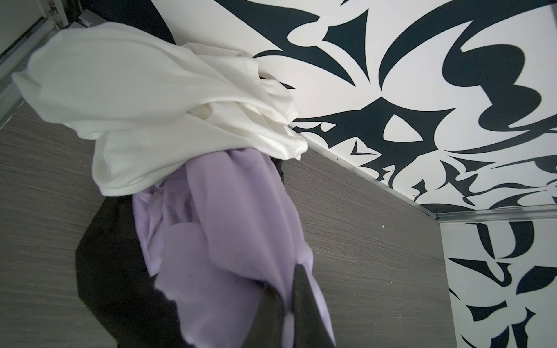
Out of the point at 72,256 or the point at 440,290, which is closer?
the point at 72,256

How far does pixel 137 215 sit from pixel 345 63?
353 millimetres

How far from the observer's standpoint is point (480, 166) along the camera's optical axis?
502 mm

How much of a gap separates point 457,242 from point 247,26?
99.6 cm

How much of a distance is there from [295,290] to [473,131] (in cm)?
51.7

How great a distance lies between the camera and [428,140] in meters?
0.447

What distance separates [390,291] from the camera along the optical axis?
504 millimetres

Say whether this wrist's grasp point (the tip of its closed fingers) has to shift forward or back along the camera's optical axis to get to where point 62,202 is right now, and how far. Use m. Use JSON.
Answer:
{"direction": "forward", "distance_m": 0.129}

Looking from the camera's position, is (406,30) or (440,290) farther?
(440,290)

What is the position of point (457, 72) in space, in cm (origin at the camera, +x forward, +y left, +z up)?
(30.0, -26.7, 13.7)

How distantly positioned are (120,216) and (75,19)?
297 millimetres

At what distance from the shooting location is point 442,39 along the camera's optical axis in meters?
0.264

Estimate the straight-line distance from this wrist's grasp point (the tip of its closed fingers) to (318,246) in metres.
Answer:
0.345

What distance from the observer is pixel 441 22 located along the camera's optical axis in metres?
0.248

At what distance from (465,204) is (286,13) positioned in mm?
848

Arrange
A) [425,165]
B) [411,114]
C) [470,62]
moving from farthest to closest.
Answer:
[425,165] → [411,114] → [470,62]

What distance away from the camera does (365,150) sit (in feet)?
1.685

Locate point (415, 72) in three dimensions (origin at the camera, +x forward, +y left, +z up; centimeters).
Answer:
(31.3, -20.9, 14.1)

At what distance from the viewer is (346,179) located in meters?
0.520

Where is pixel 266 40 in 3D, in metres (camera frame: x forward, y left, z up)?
(0.303, 0.029, 0.185)

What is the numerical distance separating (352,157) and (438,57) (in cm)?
29.0

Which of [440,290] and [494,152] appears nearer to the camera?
[494,152]

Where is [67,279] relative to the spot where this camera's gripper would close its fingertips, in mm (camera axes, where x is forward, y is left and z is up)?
(118, 236, -64)

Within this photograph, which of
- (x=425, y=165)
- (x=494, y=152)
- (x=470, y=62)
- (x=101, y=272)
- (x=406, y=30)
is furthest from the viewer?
(x=425, y=165)

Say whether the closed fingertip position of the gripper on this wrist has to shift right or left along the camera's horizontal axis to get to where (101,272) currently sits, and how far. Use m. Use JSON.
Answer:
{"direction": "left", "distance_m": 0.202}

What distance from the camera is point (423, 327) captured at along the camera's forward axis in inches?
21.58

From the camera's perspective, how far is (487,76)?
11.76 inches
